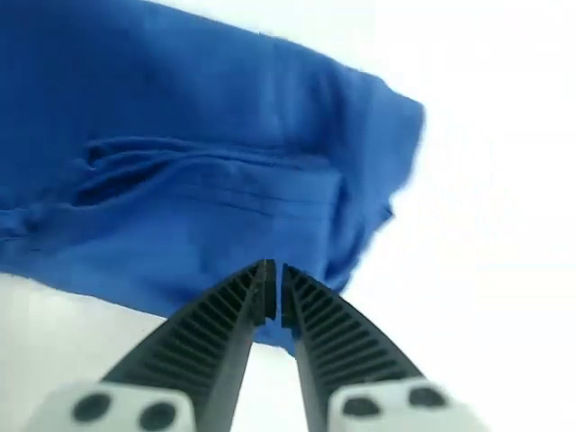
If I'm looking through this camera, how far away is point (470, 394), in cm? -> It's roughly 20.0cm from the lens.
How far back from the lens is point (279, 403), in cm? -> That's 19.2cm.
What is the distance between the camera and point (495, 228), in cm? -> 19.1cm from the camera.
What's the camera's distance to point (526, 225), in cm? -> I'd say 19.2cm.
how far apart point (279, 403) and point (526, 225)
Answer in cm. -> Looks like 14.4cm.
